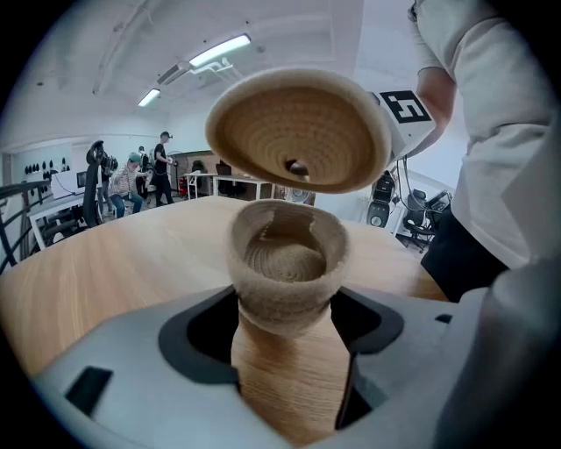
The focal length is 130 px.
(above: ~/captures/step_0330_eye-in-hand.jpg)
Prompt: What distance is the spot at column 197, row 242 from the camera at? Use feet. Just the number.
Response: 0.8

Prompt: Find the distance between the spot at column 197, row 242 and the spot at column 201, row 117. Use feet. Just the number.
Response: 15.1

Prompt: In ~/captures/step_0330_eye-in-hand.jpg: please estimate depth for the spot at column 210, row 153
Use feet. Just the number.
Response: 10.7

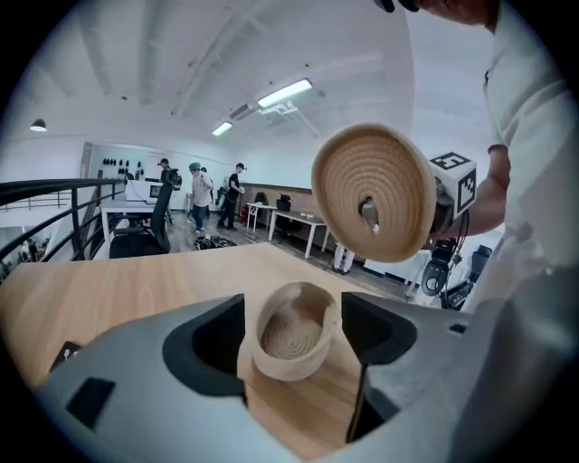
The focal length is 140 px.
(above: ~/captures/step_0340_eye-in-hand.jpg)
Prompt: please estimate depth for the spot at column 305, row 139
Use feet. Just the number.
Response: 10.6

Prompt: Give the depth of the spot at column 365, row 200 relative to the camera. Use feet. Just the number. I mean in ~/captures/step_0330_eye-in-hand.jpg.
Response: 7.9

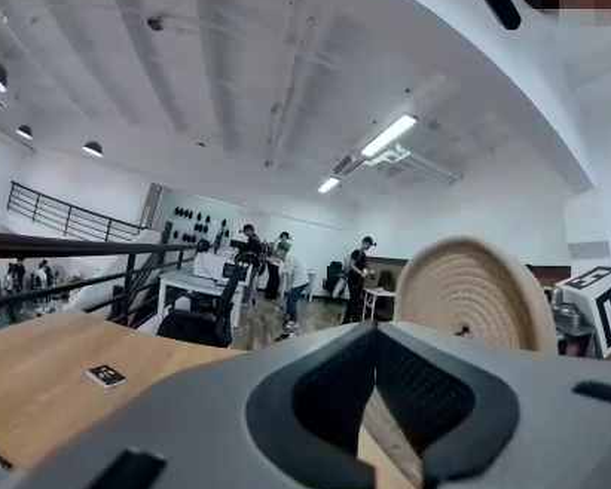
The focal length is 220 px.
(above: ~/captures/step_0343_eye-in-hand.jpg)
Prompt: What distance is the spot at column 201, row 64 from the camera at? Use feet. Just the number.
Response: 9.5

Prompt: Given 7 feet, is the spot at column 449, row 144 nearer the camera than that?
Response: No

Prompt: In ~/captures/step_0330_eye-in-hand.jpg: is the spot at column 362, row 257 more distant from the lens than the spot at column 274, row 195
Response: No

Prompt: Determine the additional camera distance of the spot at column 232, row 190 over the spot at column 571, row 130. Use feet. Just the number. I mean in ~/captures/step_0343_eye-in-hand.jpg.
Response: 17.1

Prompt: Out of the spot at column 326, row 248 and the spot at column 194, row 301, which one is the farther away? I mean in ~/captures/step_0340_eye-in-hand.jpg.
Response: spot at column 326, row 248

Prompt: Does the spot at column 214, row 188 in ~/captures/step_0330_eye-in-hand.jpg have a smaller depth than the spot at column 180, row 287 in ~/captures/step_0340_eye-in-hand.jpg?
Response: No

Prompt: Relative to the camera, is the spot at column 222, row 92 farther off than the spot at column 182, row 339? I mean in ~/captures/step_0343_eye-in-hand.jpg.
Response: Yes

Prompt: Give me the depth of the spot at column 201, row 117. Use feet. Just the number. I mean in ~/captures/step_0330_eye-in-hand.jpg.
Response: 9.5

